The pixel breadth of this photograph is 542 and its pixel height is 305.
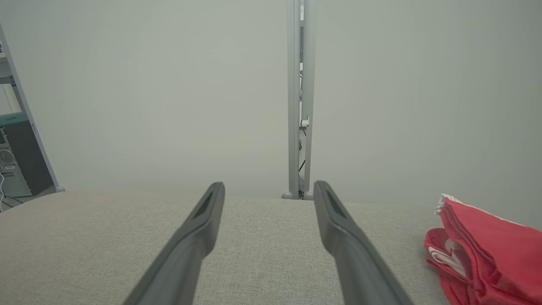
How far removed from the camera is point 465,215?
0.824 ft

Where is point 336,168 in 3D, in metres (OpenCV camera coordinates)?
(0.214, 0.054, 0.723)

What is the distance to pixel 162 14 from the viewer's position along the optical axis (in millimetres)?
652

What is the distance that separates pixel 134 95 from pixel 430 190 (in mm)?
1004

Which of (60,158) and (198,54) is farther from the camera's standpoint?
(60,158)

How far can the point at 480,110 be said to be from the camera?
60.5 cm

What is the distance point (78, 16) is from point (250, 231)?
0.855 metres

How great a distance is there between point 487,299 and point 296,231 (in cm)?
22.3

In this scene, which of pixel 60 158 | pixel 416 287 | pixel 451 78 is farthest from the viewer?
pixel 60 158

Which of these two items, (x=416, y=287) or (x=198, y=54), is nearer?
(x=416, y=287)

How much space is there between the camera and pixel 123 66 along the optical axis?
0.707 meters

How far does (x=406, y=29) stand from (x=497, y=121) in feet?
1.189

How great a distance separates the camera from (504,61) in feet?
1.848

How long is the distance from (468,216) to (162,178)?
848 millimetres

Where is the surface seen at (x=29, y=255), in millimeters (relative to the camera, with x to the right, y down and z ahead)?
(-361, 153, 295)

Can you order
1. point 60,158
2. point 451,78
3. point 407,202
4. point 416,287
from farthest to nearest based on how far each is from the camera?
point 60,158
point 407,202
point 451,78
point 416,287

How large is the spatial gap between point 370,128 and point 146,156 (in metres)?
0.763

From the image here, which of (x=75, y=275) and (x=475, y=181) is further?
(x=475, y=181)

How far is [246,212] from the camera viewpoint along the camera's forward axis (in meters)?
0.407

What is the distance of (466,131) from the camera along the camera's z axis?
24.63 inches

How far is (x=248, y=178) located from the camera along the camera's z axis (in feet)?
2.520

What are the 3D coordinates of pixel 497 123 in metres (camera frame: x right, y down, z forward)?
(0.628, -0.080, 0.606)

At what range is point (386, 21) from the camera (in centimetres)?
58.4
